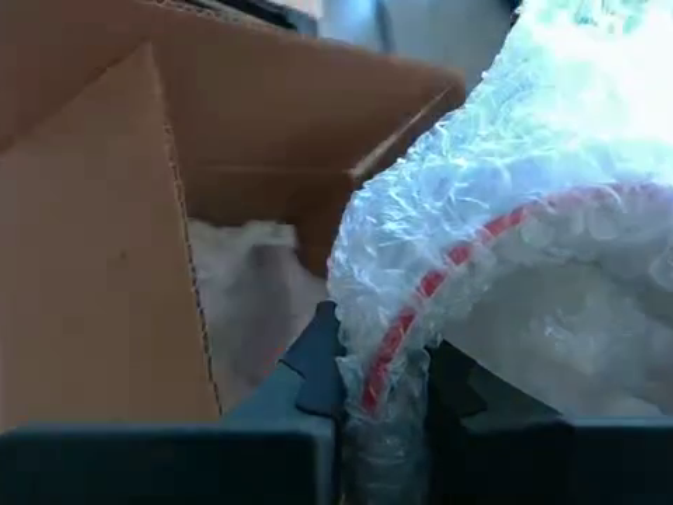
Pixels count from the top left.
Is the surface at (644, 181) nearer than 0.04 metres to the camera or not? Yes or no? No
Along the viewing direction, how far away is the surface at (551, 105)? About 0.089 metres
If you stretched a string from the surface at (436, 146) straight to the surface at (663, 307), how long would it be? About 0.067 metres
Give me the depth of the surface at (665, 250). About 0.086 metres
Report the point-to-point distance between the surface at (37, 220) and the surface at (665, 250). About 0.235 metres
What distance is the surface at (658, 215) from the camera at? About 0.079 metres
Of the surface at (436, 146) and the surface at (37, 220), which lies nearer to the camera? The surface at (436, 146)
